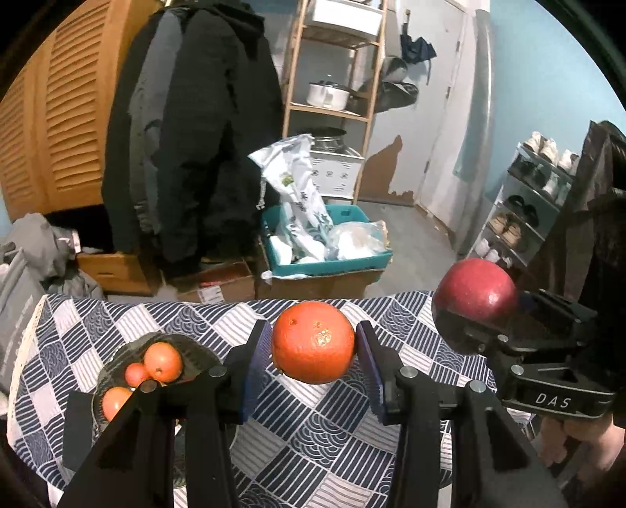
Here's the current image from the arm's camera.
Question: Can you measure the red apple near <475, 290> to the bowl near <117, 359>? A rough figure will do. Answer in a sentence.
Answer: distance from the red apple near <475, 290> to the bowl near <117, 359> is roughly 46 centimeters

Question: How far is the table near <344, 449> located from the spot at <422, 378>? A rough figure will do. Answer in a sentence.
Answer: The actual distance between the table near <344, 449> and the spot at <422, 378> is close to 30 centimeters.

Question: The spot at <337, 91> is further than the bowl near <117, 359> by how much? A rough figure will do. Answer in a sentence.
Answer: The difference in camera distance, the spot at <337, 91> minus the bowl near <117, 359>, is 38 centimeters.

Question: Looking at this photo, is the table near <344, 449> farther from the camera than the red apple near <475, 290>?
Answer: yes

